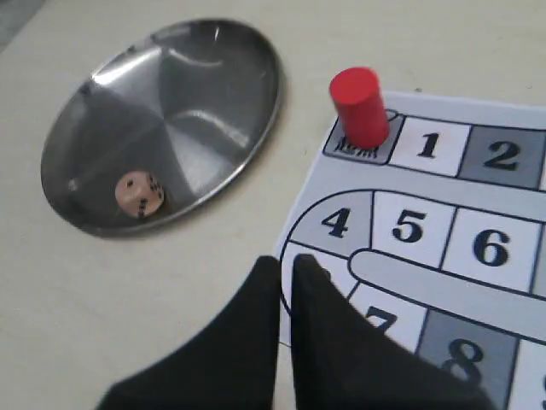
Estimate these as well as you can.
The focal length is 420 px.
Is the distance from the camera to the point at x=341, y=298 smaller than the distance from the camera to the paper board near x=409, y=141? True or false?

true

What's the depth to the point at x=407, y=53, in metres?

0.377 m

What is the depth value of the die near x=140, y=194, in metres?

0.332 m

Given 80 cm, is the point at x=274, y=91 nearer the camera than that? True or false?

true

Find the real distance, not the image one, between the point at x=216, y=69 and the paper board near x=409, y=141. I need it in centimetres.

21.8 cm

